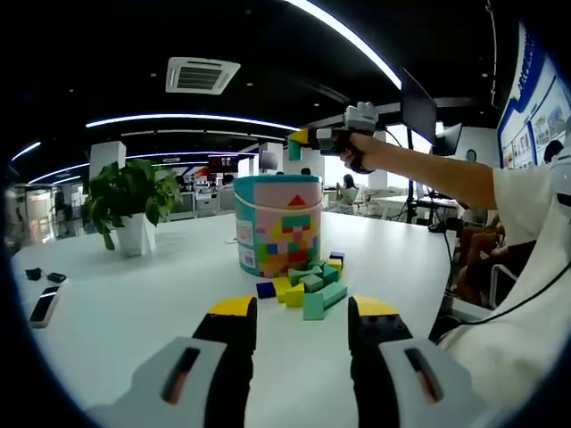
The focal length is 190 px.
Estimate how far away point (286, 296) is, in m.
0.27
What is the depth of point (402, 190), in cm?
415.5
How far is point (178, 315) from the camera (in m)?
0.22
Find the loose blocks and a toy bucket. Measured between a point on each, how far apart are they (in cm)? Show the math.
Loose blocks: pixel (307, 283), depth: about 28.8 cm
Toy bucket: pixel (276, 222), depth: about 34.3 cm
Difference in the image plane: about 11.1 cm
Depth difference = 34.3 - 28.8 = 5.5 cm
Distance = sqrt(difference in the image plane^2 + depth difference^2) = sqrt(11.1^2 + 5.5^2) = 12.4 cm
